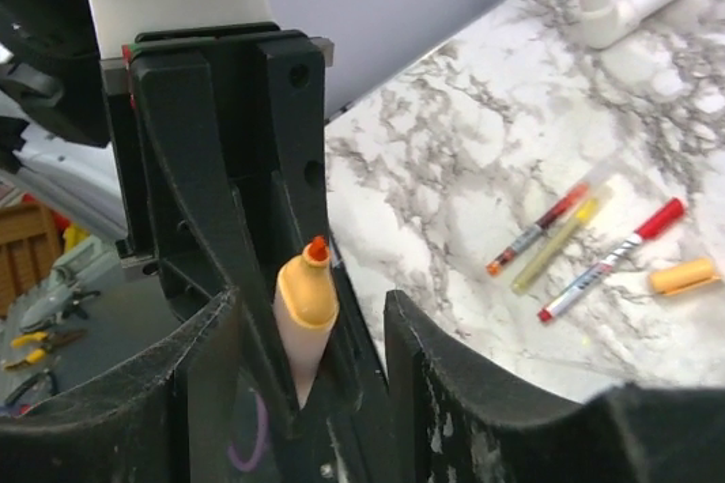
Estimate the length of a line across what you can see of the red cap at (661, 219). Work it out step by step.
True size ≈ 3.9 cm
Edges: (642, 237), (681, 203)
Size in pixels = √((681 − 642)² + (237 − 203)²) = 52 px
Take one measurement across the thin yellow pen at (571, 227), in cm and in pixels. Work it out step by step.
True size ≈ 11.7 cm
Edges: (514, 291), (603, 192)
Size in pixels = √((603 − 514)² + (291 − 192)²) = 133 px
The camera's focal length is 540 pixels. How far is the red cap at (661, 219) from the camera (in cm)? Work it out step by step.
Distance = focal length × true size ÷ size in pixels = 540 × 3.9 ÷ 52 = 40.5 cm
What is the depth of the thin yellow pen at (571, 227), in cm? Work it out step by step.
Distance = focal length × true size ÷ size in pixels = 540 × 11.7 ÷ 133 = 47.5 cm
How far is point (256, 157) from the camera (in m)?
0.185
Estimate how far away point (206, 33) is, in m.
0.173
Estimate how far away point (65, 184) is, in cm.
49.2
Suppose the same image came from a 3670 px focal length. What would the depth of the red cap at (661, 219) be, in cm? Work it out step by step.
Distance = focal length × true size ÷ size in pixels = 3670 × 3.9 ÷ 52 = 275.2 cm
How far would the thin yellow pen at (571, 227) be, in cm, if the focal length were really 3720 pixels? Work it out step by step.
Distance = focal length × true size ÷ size in pixels = 3720 × 11.7 ÷ 133 = 327.2 cm
